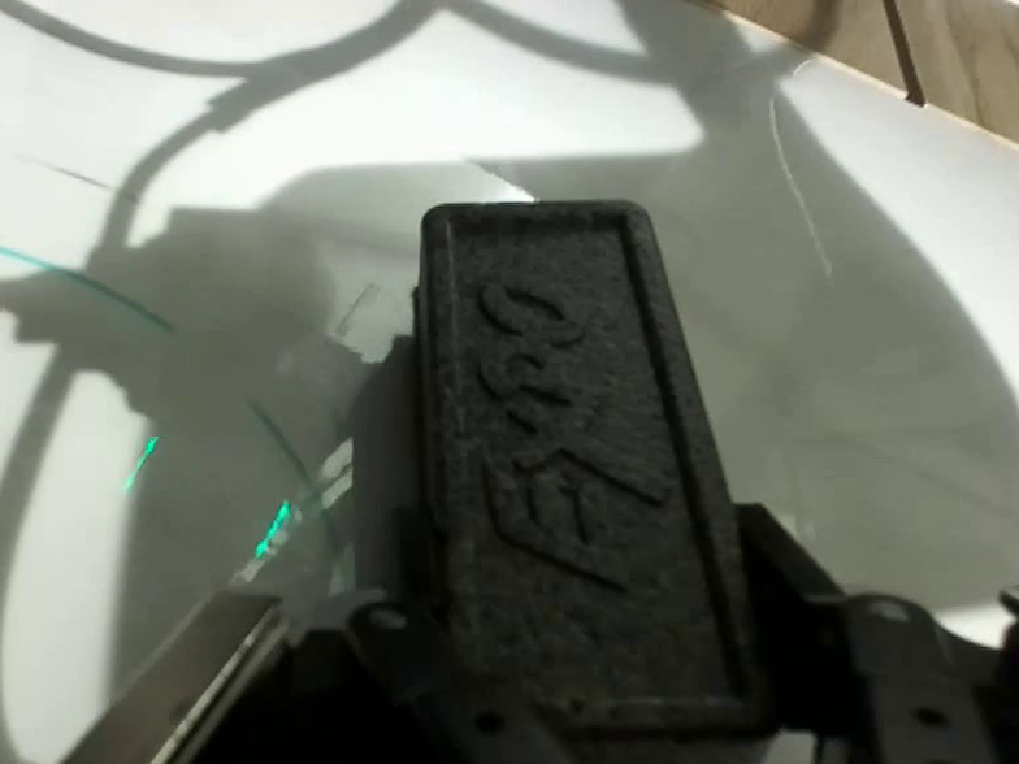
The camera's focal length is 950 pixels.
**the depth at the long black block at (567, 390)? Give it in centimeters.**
17.0 centimeters.

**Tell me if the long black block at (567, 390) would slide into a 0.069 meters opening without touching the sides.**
Yes.

